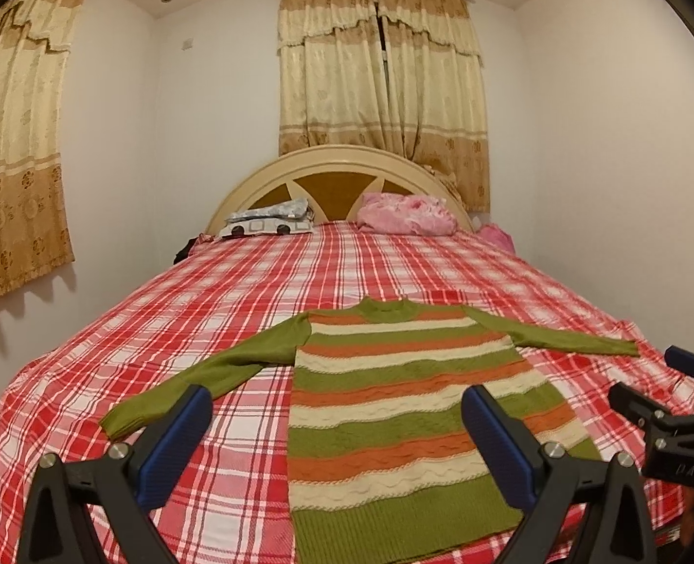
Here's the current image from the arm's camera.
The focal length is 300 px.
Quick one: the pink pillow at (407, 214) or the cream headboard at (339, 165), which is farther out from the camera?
The cream headboard.
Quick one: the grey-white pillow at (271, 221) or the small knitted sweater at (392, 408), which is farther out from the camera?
The grey-white pillow.
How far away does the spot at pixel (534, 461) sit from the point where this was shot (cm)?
6.0 centimetres.
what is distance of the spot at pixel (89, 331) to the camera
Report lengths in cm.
59.0 centimetres.
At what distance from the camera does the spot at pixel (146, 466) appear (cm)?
5.7 centimetres.
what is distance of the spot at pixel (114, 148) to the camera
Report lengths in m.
1.398 metres.
